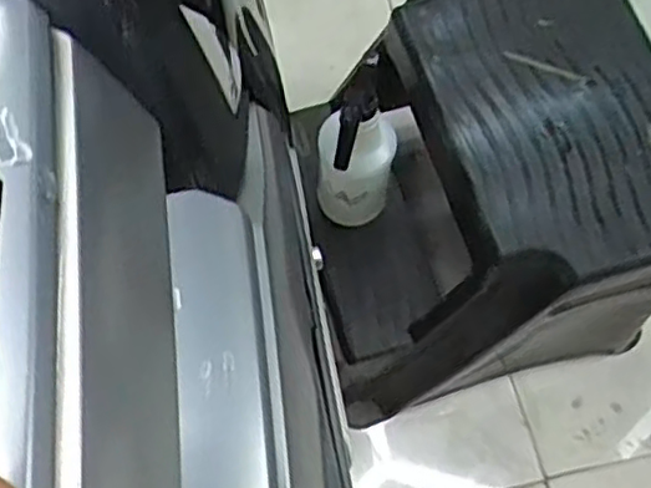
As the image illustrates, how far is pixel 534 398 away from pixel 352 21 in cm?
67.7

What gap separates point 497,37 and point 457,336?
34.5cm

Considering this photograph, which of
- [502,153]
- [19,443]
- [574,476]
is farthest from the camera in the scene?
[574,476]

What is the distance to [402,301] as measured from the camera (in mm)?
933

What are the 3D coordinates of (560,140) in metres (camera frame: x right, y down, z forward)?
(0.235, -0.104, 0.806)

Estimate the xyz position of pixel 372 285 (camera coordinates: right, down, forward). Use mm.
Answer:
(56, 50, 950)

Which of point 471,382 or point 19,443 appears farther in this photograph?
point 471,382

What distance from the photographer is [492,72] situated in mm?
833

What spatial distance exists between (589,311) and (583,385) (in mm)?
186

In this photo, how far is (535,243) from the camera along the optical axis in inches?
30.26

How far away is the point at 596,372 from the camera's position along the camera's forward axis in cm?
108.8

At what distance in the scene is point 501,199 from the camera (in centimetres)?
78.6

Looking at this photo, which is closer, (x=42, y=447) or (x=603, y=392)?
(x=42, y=447)

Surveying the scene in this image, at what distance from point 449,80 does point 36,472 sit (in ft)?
2.378

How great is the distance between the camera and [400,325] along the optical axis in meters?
0.932

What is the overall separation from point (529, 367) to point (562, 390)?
52 millimetres

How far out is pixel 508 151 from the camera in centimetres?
80.3

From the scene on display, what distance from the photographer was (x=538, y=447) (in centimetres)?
105.9

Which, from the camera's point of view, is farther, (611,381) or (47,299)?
(611,381)

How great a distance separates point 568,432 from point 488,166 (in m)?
0.457

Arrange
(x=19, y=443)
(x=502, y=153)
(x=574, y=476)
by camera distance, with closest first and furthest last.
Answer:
(x=19, y=443), (x=502, y=153), (x=574, y=476)

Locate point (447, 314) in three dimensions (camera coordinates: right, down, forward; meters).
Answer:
(0.134, 0.077, 0.881)

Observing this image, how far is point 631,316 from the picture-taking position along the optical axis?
910mm
